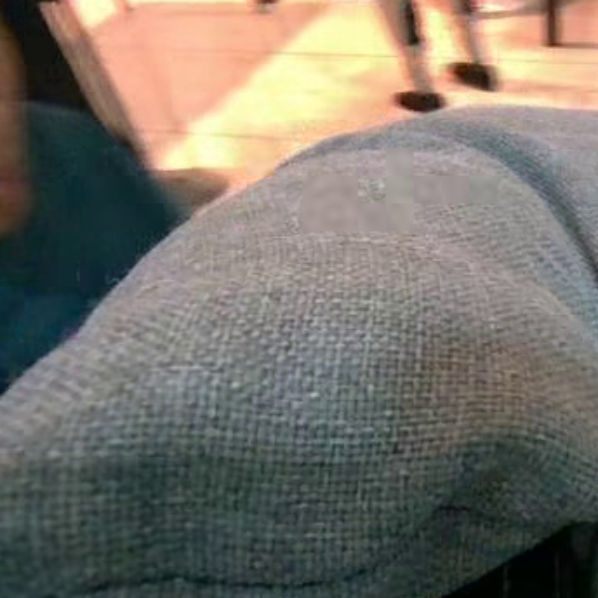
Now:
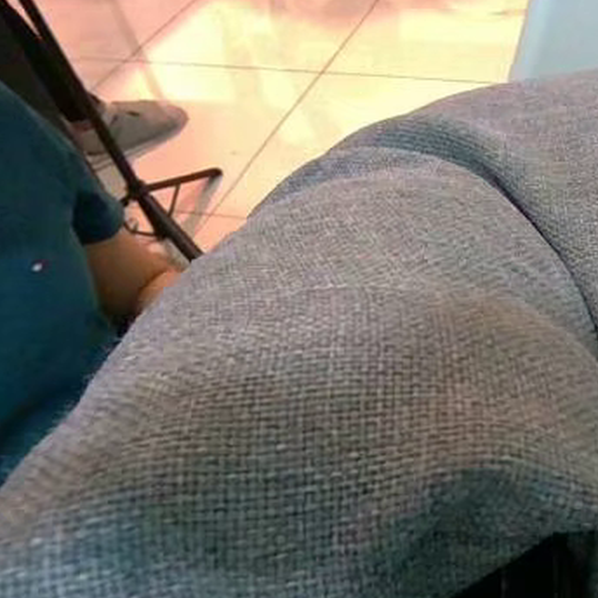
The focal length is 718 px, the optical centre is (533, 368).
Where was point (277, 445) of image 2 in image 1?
moved
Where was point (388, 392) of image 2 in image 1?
moved
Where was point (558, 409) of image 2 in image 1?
moved
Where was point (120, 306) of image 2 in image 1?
hidden
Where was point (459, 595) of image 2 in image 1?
on the gripper
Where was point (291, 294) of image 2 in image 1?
moved
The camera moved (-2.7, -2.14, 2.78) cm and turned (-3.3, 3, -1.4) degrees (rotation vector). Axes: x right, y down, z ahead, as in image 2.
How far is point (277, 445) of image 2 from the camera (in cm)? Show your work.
Same point in image 1: it moved, so can't triangulate
Estimated depth ≈ 5.9 cm
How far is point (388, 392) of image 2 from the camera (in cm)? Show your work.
Same point in image 1: it moved, so can't triangulate
Estimated depth ≈ 6.2 cm
